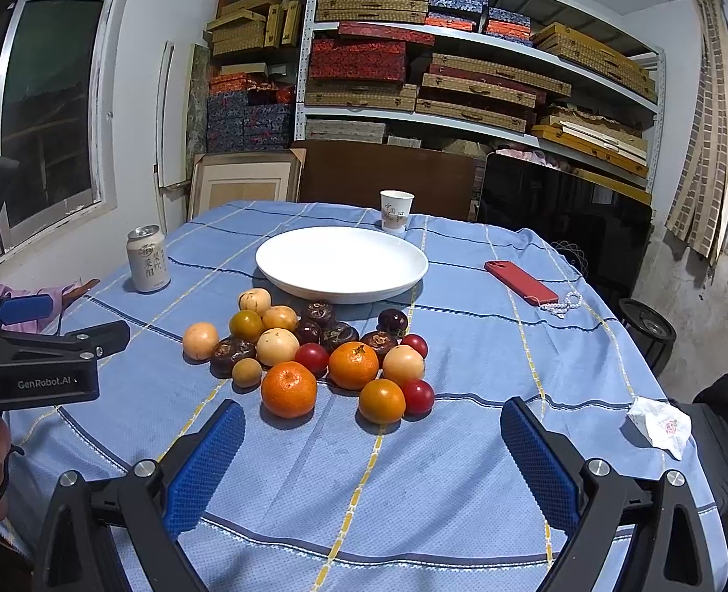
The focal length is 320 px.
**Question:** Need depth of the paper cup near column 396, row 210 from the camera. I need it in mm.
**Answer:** Around 661 mm.

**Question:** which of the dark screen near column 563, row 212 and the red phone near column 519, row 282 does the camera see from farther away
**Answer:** Probably the dark screen.

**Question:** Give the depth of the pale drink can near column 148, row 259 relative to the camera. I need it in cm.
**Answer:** Looks like 38 cm.

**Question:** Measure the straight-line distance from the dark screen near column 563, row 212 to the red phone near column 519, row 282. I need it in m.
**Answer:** They're about 1.07 m apart.

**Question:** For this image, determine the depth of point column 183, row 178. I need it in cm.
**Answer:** Estimated at 150 cm.

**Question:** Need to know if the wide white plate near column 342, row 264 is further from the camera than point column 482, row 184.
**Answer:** No.

